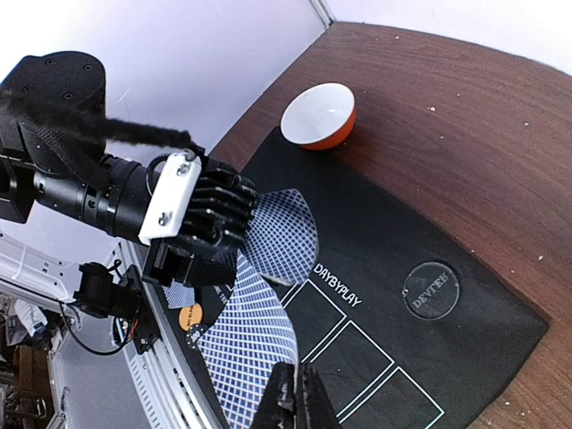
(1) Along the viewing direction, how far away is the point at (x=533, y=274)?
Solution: About 0.238 metres from the camera.
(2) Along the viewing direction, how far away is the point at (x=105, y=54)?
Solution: About 0.446 metres from the camera.
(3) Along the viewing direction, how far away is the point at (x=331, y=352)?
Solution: About 0.315 metres from the camera.
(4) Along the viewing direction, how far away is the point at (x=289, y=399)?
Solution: About 0.070 metres from the camera.
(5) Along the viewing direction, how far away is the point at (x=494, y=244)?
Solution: About 0.275 metres from the camera.
